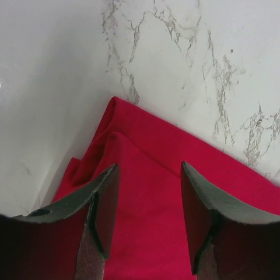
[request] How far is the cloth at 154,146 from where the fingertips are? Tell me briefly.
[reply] The gap is 4.7 cm.
